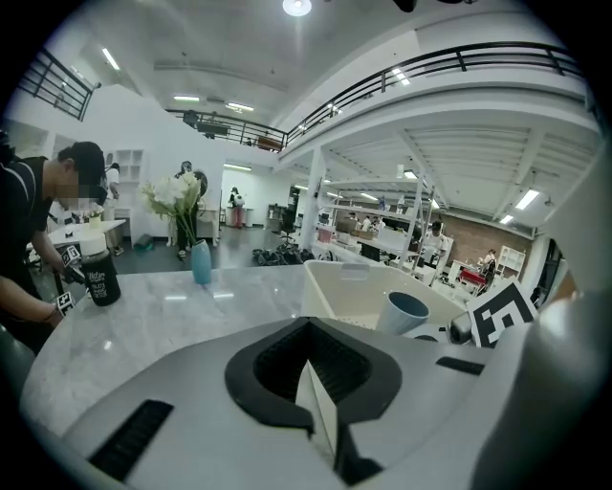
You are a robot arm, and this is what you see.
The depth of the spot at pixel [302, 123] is 3.49 m.
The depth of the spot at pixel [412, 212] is 1.31 m.
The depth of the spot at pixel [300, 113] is 3.43 m.
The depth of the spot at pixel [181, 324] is 0.21 m.
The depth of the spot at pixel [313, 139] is 2.76 m.
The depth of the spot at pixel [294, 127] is 3.86 m.
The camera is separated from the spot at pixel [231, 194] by 4.27 m.
